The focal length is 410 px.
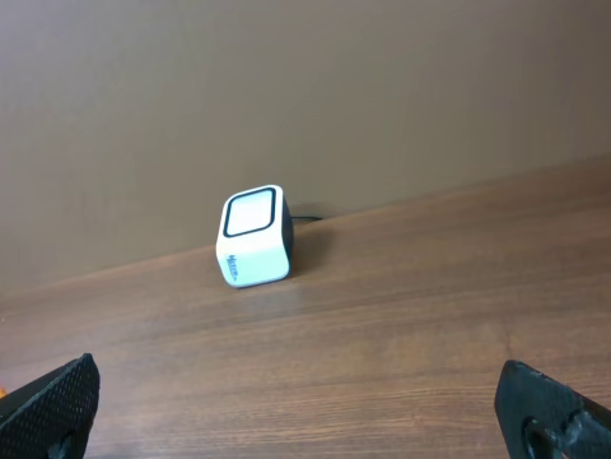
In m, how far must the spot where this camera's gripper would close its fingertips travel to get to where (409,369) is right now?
0.264

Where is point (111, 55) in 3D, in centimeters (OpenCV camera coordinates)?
(-27.0, -24.1, 56.4)

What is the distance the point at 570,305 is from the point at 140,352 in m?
0.434

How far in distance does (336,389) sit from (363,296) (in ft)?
0.400

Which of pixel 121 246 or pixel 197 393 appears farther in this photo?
pixel 121 246

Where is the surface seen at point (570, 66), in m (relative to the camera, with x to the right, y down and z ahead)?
(0.324, -0.198, 0.505)

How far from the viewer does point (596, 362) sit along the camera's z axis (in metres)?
0.287

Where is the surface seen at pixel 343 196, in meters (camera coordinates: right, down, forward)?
(0.056, -0.049, 0.622)

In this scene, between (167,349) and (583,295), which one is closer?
(583,295)

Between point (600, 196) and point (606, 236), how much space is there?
3.41 inches

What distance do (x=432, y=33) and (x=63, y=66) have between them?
50.8 centimetres

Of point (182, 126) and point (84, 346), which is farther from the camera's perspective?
point (182, 126)

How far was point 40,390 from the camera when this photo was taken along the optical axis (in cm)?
7.4

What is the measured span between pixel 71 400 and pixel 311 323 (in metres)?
0.349

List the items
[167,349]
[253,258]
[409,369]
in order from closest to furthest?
[409,369]
[167,349]
[253,258]

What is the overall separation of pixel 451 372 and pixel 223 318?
266 mm

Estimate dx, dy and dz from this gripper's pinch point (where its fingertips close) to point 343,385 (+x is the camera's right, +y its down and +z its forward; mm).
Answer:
(33, 93, 243)

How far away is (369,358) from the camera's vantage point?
35.5cm

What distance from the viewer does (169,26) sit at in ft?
1.761

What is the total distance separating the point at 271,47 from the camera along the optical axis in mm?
535

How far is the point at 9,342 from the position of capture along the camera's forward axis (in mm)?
600

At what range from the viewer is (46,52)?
1.880 feet

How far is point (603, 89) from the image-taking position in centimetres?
51.3

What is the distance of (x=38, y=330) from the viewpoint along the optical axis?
605mm

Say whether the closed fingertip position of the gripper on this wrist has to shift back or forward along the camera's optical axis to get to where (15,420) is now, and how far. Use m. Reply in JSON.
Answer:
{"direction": "back", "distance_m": 0.028}

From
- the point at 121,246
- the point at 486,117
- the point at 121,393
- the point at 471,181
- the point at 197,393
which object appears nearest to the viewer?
the point at 197,393

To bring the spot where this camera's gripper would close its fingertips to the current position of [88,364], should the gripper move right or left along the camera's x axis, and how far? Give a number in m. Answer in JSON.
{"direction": "left", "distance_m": 0.046}
